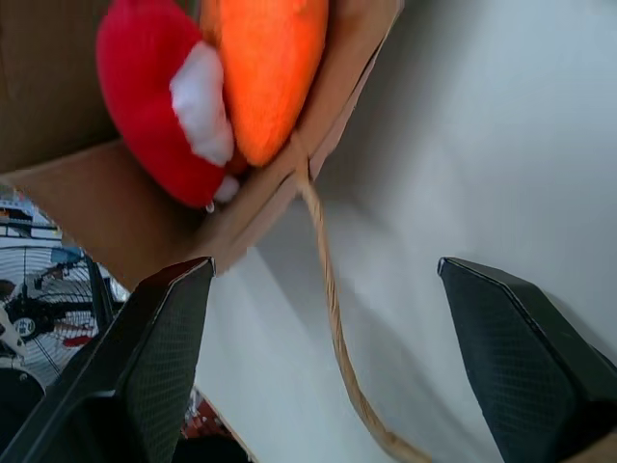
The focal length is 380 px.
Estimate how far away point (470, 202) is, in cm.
10.7
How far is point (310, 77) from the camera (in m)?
0.124
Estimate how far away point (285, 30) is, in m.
0.117
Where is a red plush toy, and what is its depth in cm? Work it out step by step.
Location: (159, 72)
Endpoints: (109, 111), (221, 93)
Apparent span = sqrt((221 - 109)^2 + (111 - 93)^2) = 113 px
Actual span ≈ 4.2 cm
Distance from the camera = focal length * actual span / apparent span = 380 * 4.2 / 113 = 14.1 cm
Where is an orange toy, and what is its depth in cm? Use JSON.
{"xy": [271, 39], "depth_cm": 12.1}
